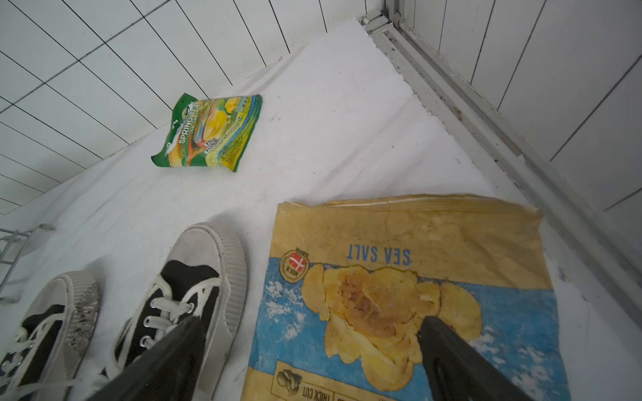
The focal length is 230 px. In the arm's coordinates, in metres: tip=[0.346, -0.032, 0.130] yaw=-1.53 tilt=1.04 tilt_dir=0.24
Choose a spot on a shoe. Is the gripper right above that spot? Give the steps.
Shoe: pixel (199, 286)
Where the gripper would land: (352, 337)
Gap right in the image ≈ -0.134 m
Gap up in the image ≈ 0.037 m
Image right, in the arm's axes = (cos(yaw), sin(yaw)) = (cos(-1.53), sin(-1.53)) = (0.041, -0.999)
Image up, in the arm's axes = (-sin(yaw), cos(yaw)) = (0.999, 0.041)
Move = gap right × image right + gap up × image up = -0.134 × (0.041, -0.999) + 0.037 × (0.999, 0.041) = (0.031, 0.135) m
New position = tip + move = (0.346, -0.032) + (0.031, 0.135) = (0.377, 0.103) m
Distance to move = √(0.031² + 0.135²) = 0.139 m
Lined up (within 0.02 m)? 0.139 ≥ 0.02, so no
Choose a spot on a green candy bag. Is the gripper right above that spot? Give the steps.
Green candy bag: pixel (212, 124)
Where the gripper would land: (352, 337)
Gap right in the image ≈ -0.192 m
Gap up in the image ≈ 0.269 m
Image right, in the arm's axes = (cos(yaw), sin(yaw)) = (cos(-1.53), sin(-1.53)) = (0.041, -0.999)
Image up, in the arm's axes = (-sin(yaw), cos(yaw)) = (0.999, 0.041)
Move = gap right × image right + gap up × image up = -0.192 × (0.041, -0.999) + 0.269 × (0.999, 0.041) = (0.261, 0.203) m
New position = tip + move = (0.346, -0.032) + (0.261, 0.203) = (0.607, 0.171) m
Distance to move = √(0.261² + 0.203²) = 0.331 m
Lined up (within 0.02 m)? 0.331 ≥ 0.02, so no
